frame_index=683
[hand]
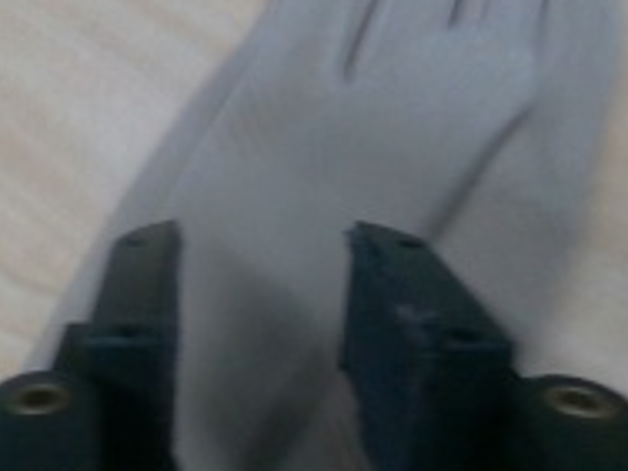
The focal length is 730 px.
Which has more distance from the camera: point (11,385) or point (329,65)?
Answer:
point (329,65)
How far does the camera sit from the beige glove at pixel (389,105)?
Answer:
0.157 m
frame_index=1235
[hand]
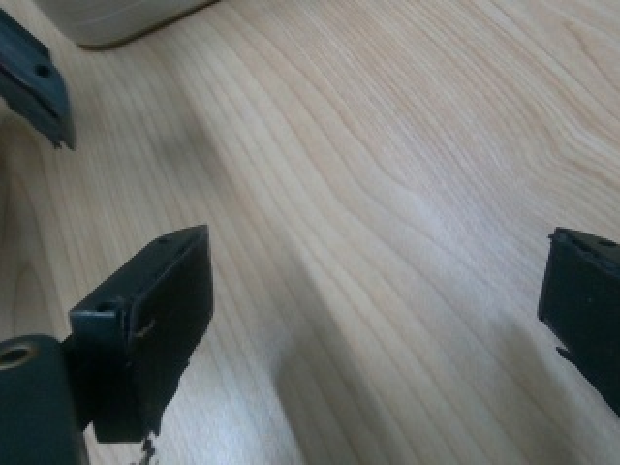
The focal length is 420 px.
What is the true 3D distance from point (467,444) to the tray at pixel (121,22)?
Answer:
0.224 m
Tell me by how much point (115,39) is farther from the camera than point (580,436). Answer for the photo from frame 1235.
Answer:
0.116 m
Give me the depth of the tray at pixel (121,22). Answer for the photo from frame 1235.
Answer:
0.204 m
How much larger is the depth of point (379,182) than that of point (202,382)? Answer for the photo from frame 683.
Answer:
0.024 m
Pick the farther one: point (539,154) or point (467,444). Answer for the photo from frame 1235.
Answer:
point (539,154)
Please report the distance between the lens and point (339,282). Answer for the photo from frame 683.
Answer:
0.133 m
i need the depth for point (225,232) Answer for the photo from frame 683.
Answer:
0.142 m
